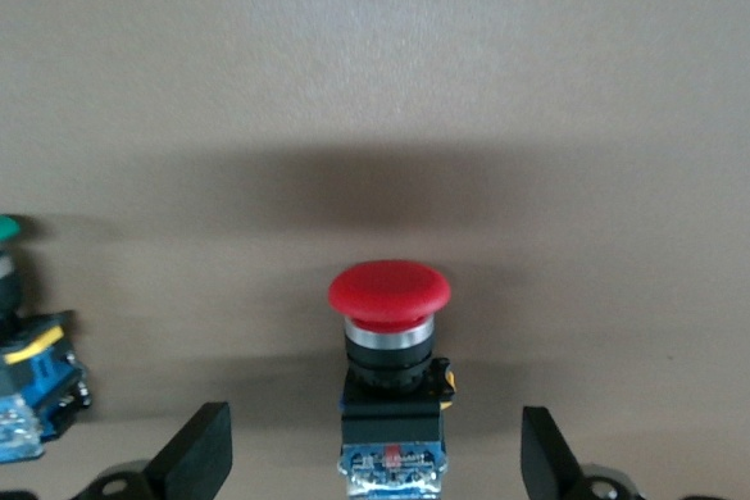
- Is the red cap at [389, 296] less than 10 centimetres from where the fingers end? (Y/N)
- Y.
